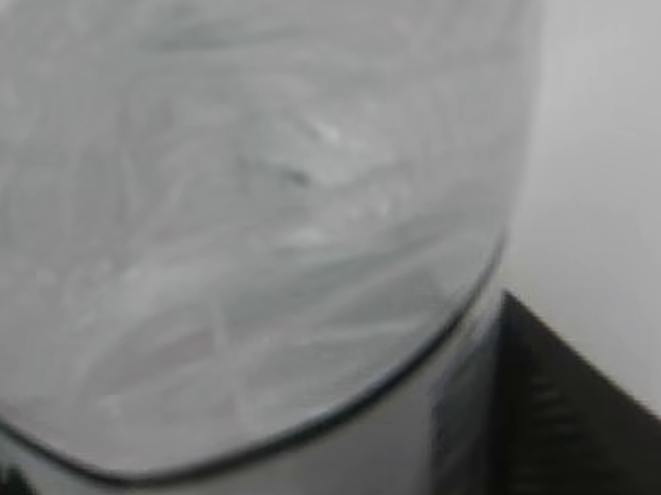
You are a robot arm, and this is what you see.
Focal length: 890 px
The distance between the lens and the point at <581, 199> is 25.4 centimeters.
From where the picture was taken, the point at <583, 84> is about 29.0 centimeters away.
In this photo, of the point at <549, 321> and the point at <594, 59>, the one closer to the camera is the point at <549, 321>.
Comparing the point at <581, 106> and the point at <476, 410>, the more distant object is the point at <581, 106>.
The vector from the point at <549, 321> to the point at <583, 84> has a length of 10.0 centimeters.
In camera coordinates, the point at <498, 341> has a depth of 10.4 centimeters.
